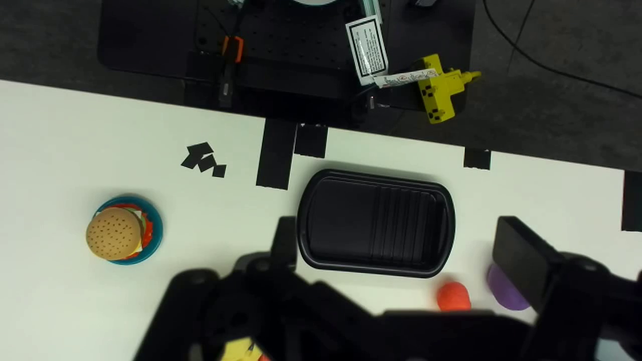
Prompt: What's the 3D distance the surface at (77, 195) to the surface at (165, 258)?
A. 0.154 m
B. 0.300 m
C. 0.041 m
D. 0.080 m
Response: A

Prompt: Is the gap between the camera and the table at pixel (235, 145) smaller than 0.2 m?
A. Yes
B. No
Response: B

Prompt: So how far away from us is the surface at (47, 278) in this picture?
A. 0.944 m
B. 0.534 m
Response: B

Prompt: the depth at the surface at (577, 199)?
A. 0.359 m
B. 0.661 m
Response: B

